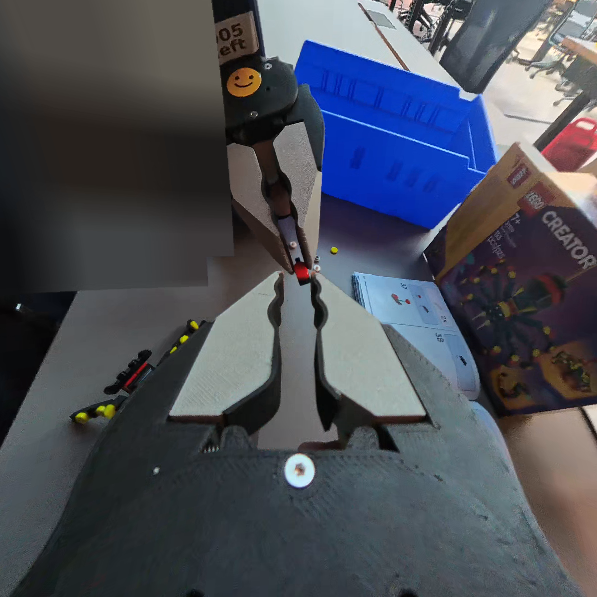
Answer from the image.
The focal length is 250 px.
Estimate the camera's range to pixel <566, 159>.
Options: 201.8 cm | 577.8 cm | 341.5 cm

201.8 cm

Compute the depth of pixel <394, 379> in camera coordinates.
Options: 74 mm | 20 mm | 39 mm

74 mm

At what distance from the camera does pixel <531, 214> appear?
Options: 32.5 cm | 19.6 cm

19.6 cm

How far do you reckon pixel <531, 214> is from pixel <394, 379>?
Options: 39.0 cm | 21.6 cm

21.6 cm

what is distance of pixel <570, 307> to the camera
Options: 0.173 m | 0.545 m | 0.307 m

0.173 m

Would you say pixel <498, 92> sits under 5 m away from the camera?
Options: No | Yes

Yes

